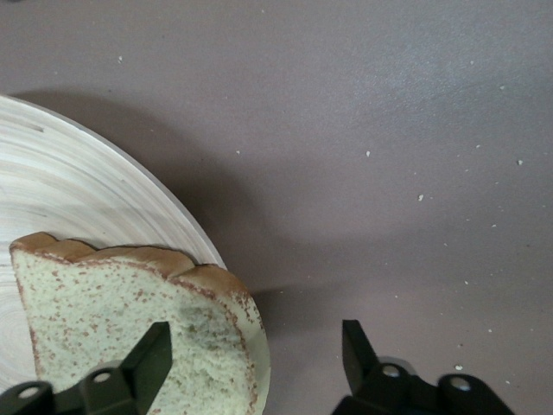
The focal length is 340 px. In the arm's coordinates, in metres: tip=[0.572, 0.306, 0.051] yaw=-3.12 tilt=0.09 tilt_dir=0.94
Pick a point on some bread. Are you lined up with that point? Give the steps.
Bread: pixel (91, 300)
Going straight down, the gripper lands at: (256, 330)
Offset right in the image ≈ -0.085 m
Offset up in the image ≈ 0.013 m
Image right, in the arm's axes = (cos(yaw), sin(yaw)) = (cos(-3.12), sin(-3.12)) = (-1.000, -0.022)
Image up, in the arm's axes = (-sin(yaw), cos(yaw)) = (0.022, -1.000)
Move = offset right × image right + offset up × image up = -0.085 × (-1.000, -0.022) + 0.013 × (0.022, -1.000) = (0.085, -0.011) m
Target = tip + move = (0.572, 0.306) + (0.085, -0.011) = (0.657, 0.295) m
Distance to move = √(0.085² + (-0.011)²) = 0.086 m
Lined up (within 0.02 m)? 0.086 ≥ 0.02, so no
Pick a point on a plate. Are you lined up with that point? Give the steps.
Plate: pixel (70, 185)
Going straight down, the gripper lands at: (256, 330)
Offset right in the image ≈ -0.101 m
Offset up in the image ≈ 0.070 m
Image right, in the arm's axes = (cos(yaw), sin(yaw)) = (cos(-3.12), sin(-3.12)) = (-1.000, -0.022)
Image up, in the arm's axes = (-sin(yaw), cos(yaw)) = (0.022, -1.000)
Move = offset right × image right + offset up × image up = -0.101 × (-1.000, -0.022) + 0.070 × (0.022, -1.000) = (0.103, -0.068) m
Target = tip + move = (0.572, 0.306) + (0.103, -0.068) = (0.675, 0.238) m
Distance to move = √(0.103² + (-0.068)²) = 0.123 m
Lined up (within 0.02 m)? 0.123 ≥ 0.02, so no
